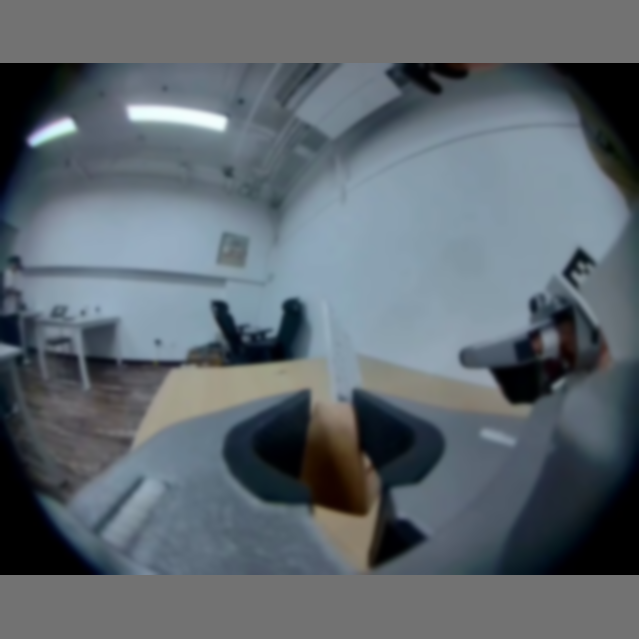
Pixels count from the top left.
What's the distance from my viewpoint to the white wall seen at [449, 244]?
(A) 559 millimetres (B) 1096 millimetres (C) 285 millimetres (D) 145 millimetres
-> A
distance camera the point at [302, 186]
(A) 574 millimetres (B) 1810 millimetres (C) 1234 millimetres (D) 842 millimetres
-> B
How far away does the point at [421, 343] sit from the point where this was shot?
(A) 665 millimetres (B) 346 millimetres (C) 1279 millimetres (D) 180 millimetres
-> A
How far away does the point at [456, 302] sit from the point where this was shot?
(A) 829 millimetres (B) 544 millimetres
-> B
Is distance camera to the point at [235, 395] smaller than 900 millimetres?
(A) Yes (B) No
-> A
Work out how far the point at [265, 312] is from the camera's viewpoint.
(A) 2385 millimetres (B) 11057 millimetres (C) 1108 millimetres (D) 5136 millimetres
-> A
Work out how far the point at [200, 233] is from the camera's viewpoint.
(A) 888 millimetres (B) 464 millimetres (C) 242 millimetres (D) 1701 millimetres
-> D
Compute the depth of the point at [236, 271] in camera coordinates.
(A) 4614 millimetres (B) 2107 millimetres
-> B
